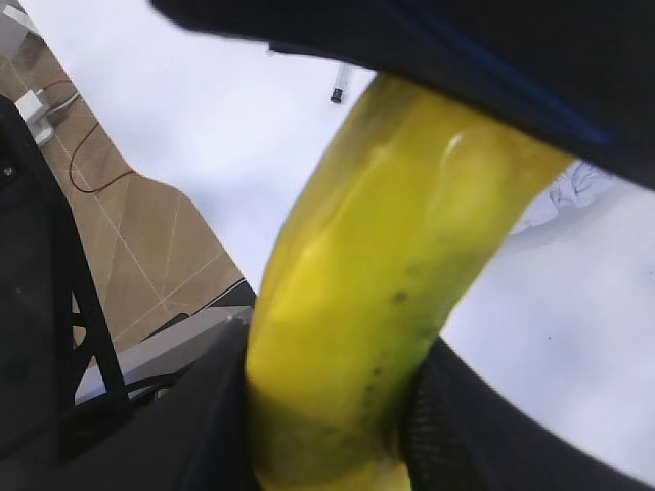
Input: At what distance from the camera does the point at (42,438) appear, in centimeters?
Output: Approximately 42.7 centimeters.
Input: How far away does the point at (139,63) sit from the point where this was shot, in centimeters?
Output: Approximately 42.0 centimeters.
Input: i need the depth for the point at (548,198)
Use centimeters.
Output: 29.3 centimeters from the camera.
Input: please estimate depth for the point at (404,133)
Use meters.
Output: Roughly 0.073 meters from the viewpoint.
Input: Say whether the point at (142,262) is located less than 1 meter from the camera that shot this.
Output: No.
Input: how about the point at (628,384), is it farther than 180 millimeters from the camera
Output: Yes.
